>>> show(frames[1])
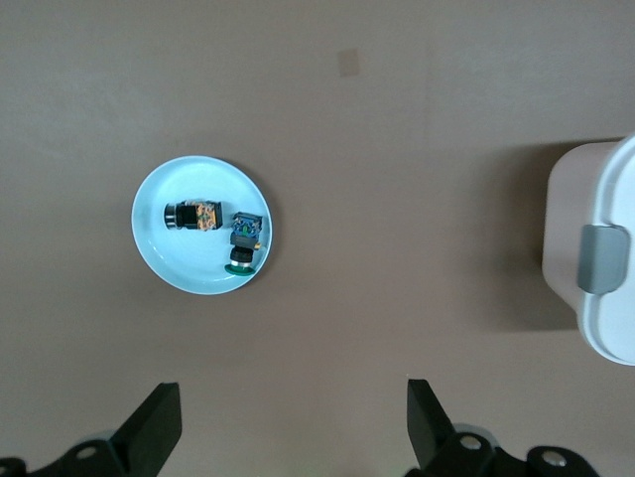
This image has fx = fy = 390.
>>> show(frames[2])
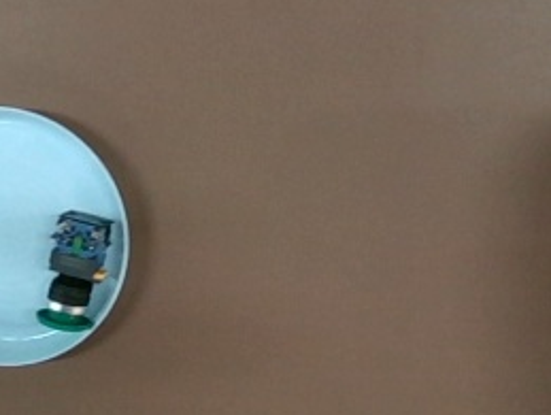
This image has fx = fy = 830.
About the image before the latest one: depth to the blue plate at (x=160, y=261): 52.4 centimeters
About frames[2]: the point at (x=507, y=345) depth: 57.5 centimeters
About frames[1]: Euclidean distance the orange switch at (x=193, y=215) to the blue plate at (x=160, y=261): 9.7 centimeters
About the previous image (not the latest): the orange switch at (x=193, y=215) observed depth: 47.9 centimeters
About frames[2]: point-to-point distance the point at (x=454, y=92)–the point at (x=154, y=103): 20.3 centimeters
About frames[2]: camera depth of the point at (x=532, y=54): 54.4 centimeters
